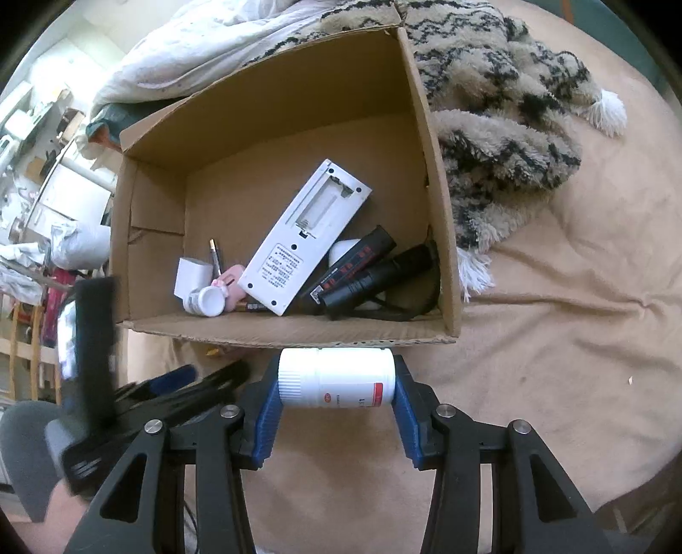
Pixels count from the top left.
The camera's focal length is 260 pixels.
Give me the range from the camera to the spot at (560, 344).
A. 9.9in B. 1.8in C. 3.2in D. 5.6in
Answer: D. 5.6in
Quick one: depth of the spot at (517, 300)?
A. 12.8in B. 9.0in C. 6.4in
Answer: C. 6.4in
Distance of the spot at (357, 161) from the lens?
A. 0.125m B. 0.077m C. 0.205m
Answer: C. 0.205m
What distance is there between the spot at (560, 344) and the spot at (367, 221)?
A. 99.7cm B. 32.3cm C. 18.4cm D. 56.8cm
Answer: C. 18.4cm
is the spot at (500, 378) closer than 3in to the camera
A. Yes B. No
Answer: B. No
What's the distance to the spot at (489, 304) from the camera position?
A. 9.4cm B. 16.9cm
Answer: B. 16.9cm
